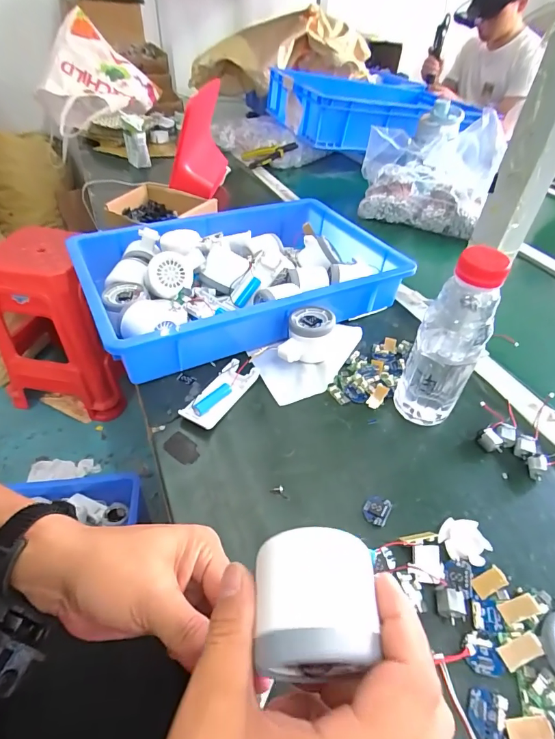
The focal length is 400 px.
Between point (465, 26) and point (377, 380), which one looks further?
point (465, 26)

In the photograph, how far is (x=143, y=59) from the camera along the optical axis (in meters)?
1.396

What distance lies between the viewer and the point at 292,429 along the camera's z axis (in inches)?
17.28

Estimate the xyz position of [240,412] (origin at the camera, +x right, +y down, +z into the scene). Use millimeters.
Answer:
(-42, 49, 450)

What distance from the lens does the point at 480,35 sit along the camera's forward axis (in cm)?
159.3

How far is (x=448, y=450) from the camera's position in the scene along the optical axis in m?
0.429

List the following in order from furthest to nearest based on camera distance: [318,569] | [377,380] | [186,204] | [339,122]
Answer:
[339,122], [186,204], [377,380], [318,569]

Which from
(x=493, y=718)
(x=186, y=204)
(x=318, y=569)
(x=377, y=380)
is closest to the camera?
(x=318, y=569)

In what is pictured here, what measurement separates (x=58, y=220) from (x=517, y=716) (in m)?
1.980

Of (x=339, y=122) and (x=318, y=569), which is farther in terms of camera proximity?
(x=339, y=122)

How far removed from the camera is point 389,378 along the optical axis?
495mm

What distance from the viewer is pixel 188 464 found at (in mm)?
400

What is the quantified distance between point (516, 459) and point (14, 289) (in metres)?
1.197

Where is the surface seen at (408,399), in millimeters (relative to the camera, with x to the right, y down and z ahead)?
(150, 34, 456)

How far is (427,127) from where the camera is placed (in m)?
0.843

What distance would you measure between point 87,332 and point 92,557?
0.991m

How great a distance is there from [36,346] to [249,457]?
1405 mm

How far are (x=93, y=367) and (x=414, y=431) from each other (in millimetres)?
1019

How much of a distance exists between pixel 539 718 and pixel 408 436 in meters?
0.239

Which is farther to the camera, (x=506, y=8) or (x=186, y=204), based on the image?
(x=506, y=8)

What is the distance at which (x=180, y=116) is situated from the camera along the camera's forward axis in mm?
1344

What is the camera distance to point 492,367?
1.714 feet

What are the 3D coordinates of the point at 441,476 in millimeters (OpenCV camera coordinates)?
(166, 109, 404)
